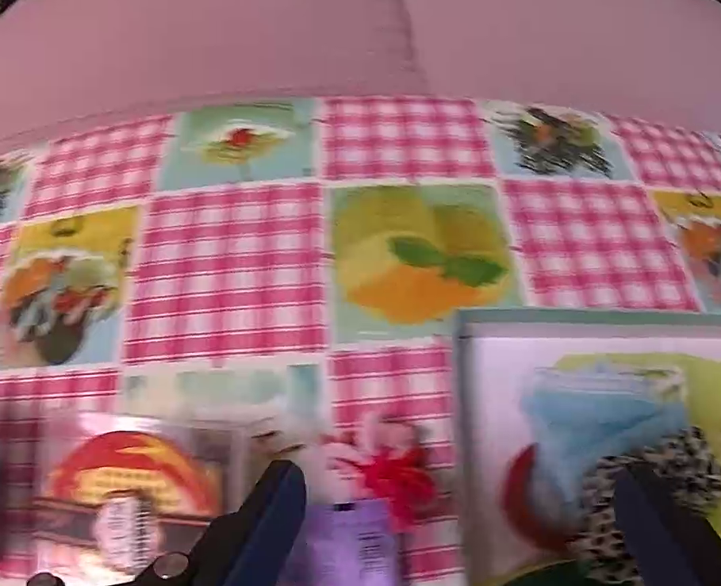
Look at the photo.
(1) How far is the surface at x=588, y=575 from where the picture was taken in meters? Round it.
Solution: ~0.17 metres
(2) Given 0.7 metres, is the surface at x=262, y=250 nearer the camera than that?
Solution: Yep
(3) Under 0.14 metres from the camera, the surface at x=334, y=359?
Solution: Nope
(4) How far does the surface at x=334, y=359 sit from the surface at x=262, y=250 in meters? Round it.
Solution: ~0.09 metres
